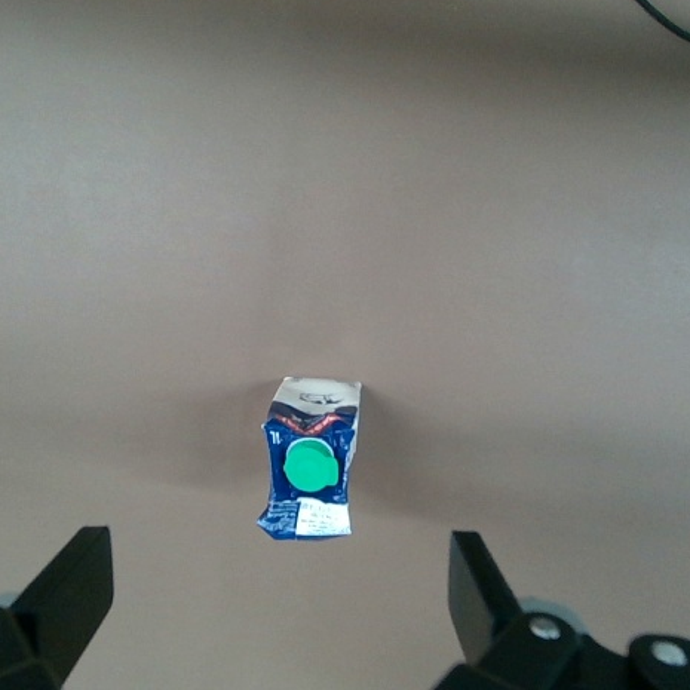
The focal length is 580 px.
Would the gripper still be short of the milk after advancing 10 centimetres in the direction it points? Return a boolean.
true
